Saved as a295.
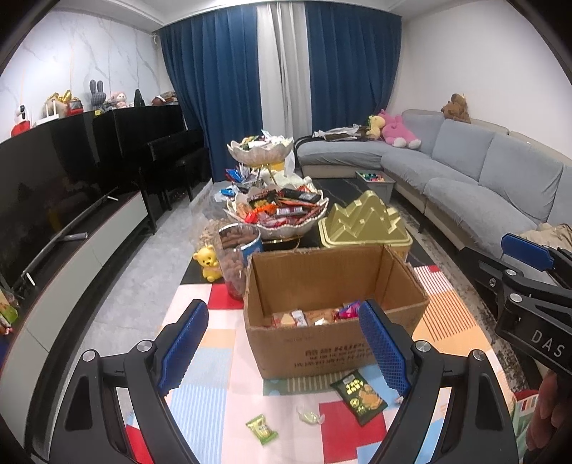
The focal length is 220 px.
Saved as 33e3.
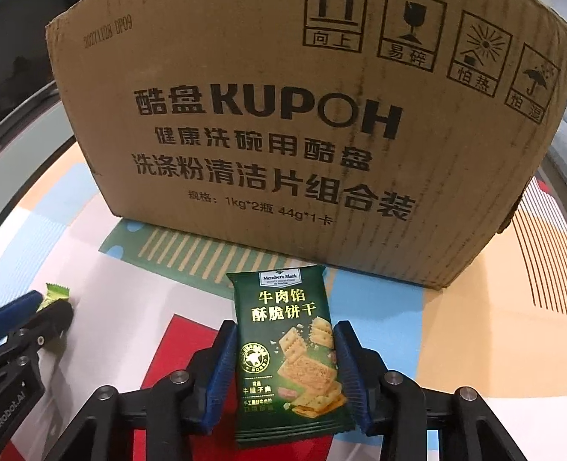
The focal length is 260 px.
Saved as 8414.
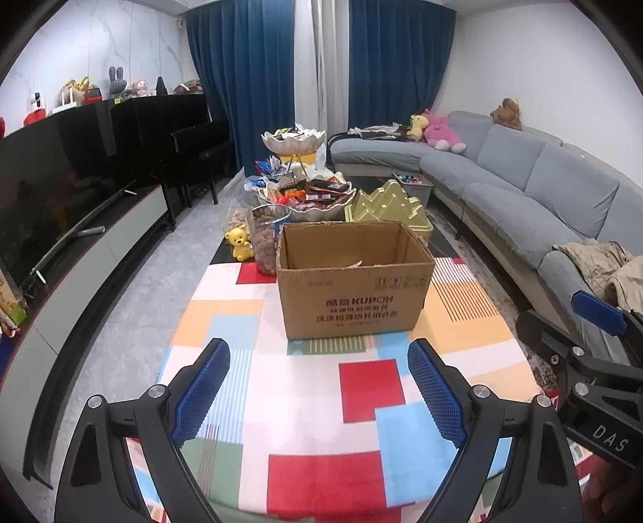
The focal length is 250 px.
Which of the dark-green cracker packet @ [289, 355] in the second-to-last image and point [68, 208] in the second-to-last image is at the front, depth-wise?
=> the dark-green cracker packet @ [289, 355] in the second-to-last image
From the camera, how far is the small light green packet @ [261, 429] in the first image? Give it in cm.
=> 22.3 cm
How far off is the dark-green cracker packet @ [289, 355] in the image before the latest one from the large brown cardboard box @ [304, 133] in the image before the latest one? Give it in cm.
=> 9.0 cm
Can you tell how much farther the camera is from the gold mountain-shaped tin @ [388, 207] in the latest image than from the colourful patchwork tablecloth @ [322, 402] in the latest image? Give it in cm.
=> 18.8 cm
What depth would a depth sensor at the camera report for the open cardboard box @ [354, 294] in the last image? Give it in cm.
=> 35.3 cm
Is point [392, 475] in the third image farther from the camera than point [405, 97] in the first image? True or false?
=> false
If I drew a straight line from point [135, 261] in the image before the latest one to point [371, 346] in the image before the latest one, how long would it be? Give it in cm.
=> 14.8 cm
